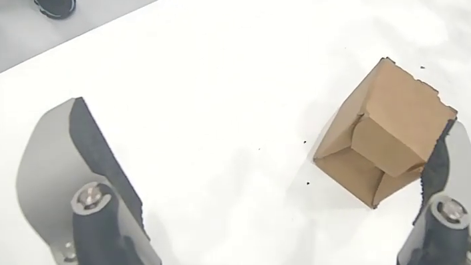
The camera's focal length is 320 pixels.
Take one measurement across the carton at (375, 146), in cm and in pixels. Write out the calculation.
Real size: about 11.6 cm
Opposite edges: (346, 189), (421, 82)
Size in pixels = sqrt((421 - 346)^2 + (189 - 82)^2) = 131 px
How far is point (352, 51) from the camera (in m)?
0.392
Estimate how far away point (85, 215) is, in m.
0.069
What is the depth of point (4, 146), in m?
0.231
